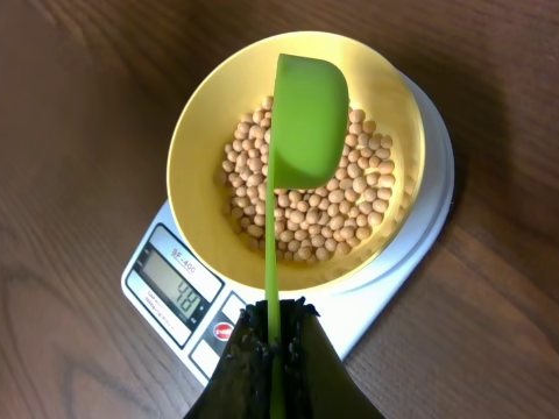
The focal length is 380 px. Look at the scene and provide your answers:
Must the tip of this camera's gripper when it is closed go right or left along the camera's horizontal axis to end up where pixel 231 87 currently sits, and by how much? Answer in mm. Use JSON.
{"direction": "left", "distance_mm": 21}

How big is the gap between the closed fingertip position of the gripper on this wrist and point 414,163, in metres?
0.101

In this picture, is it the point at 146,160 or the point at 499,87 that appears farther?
the point at 146,160

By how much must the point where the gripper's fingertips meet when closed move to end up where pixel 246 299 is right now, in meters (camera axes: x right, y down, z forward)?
(-0.016, 0.020, 0.132)

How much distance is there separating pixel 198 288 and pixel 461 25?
23.2cm

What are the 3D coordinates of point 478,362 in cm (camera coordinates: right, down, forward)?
(10.3, 8.0, 20.0)

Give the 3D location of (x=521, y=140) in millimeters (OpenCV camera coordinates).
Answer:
(133, -38, 212)

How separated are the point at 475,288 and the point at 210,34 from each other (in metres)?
0.263

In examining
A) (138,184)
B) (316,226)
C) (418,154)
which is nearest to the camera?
(418,154)

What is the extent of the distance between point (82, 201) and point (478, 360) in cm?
31.0

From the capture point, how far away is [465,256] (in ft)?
0.691

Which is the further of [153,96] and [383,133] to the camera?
[153,96]

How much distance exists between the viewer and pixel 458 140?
223 mm

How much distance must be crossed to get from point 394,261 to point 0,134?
0.405m

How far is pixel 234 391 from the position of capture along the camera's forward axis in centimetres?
6.1

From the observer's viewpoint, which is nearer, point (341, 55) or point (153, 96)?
point (341, 55)

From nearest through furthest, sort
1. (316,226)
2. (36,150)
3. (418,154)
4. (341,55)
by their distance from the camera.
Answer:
(418,154)
(341,55)
(316,226)
(36,150)

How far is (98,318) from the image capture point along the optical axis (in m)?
0.291

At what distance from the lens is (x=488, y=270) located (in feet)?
0.675

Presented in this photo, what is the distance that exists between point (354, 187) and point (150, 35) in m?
0.247

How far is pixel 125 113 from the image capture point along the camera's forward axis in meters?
0.319

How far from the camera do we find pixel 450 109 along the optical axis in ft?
0.746

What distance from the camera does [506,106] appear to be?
0.713 feet

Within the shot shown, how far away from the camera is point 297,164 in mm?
123

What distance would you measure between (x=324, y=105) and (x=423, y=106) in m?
0.095

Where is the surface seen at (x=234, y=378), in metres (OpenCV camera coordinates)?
(-0.008, 0.031, 0.068)

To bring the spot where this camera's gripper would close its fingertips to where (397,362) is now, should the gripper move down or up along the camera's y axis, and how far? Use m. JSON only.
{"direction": "down", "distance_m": 0.051}
